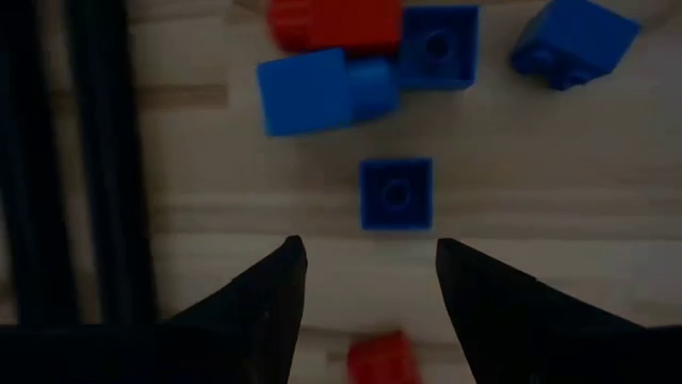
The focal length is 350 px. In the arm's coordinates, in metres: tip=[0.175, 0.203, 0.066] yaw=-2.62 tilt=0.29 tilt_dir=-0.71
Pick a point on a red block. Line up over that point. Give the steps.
Red block: at (382, 363)
Where the gripper would land: (376, 229)
Error right in the picture ≈ 0.003 m
Error up in the picture ≈ -0.070 m
Picture right, in the arm's axes = (cos(yaw), sin(yaw)) = (cos(-2.62), sin(-2.62)) = (-0.867, -0.498)
Picture up, in the arm's axes = (-sin(yaw), cos(yaw)) = (0.498, -0.867)
Move = error right × picture right + error up × picture up = 0.003 × (-0.867, -0.498) + (-0.070) × (0.498, -0.867) = (-0.037, 0.059) m
Goal = tip + move = (0.175, 0.203) + (-0.037, 0.059) = (0.138, 0.262) m
Length of the move = √((-0.037)² + 0.059²) = 0.070 m
Lined up to begin with (within 0.02 m)? 0.070 ≥ 0.02, so no
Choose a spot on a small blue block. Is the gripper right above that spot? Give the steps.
Small blue block: at (396, 180)
Where the gripper would land: (376, 229)
Error right in the picture ≈ 0.009 m
Error up in the picture ≈ 0.022 m
Picture right, in the arm's axes = (cos(yaw), sin(yaw)) = (cos(-2.62), sin(-2.62)) = (-0.867, -0.498)
Picture up, in the arm's axes = (-sin(yaw), cos(yaw)) = (0.498, -0.867)
Move = error right × picture right + error up × picture up = 0.009 × (-0.867, -0.498) + 0.022 × (0.498, -0.867) = (0.003, -0.024) m
Goal = tip + move = (0.175, 0.203) + (0.003, -0.024) = (0.178, 0.179) m
Length of the move = √(0.003² + (-0.024)²) = 0.024 m
Lined up (within 0.02 m)? 0.024 ≥ 0.02, so no
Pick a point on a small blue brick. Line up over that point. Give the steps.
Small blue brick: at (323, 92)
Where the gripper would land: (376, 229)
Error right in the picture ≈ -0.021 m
Error up in the picture ≈ 0.059 m
Picture right, in the arm's axes = (cos(yaw), sin(yaw)) = (cos(-2.62), sin(-2.62)) = (-0.867, -0.498)
Picture up, in the arm's axes = (-sin(yaw), cos(yaw)) = (0.498, -0.867)
Move = error right × picture right + error up × picture up = -0.021 × (-0.867, -0.498) + 0.059 × (0.498, -0.867) = (0.048, -0.041) m
Goal = tip + move = (0.175, 0.203) + (0.048, -0.041) = (0.223, 0.162) m
Length of the move = √(0.048² + (-0.041)²) = 0.063 m
Lined up to begin with (within 0.02 m)? 0.063 ≥ 0.02, so no
